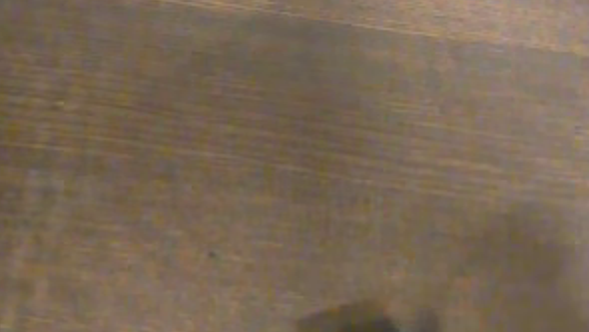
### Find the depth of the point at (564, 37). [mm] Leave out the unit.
454

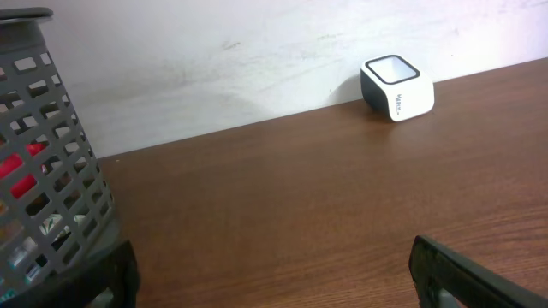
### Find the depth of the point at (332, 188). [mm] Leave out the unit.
382

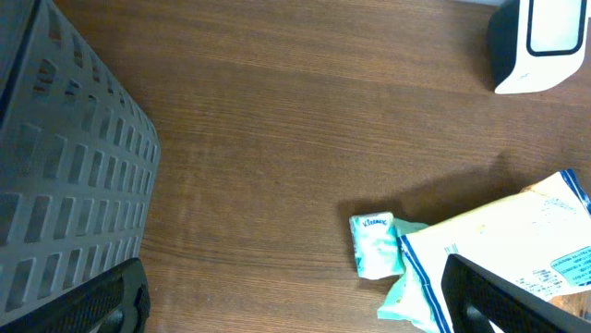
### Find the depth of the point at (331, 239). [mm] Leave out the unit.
389

